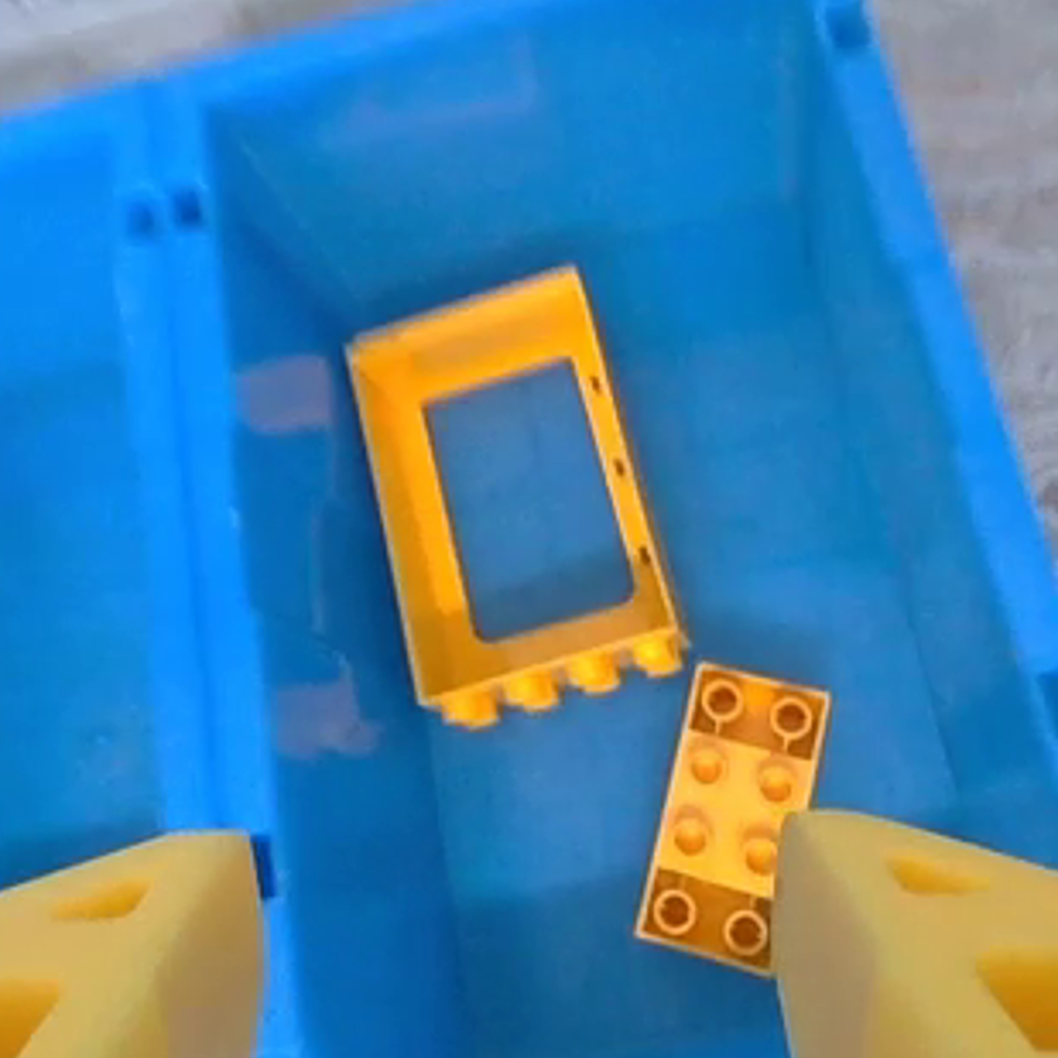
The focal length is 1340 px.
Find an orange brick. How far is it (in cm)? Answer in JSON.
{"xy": [737, 813], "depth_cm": 30.5}
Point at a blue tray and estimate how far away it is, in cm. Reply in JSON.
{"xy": [933, 344], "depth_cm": 24.1}
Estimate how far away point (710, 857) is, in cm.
30.3
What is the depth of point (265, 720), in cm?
24.4
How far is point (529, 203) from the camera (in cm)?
34.7
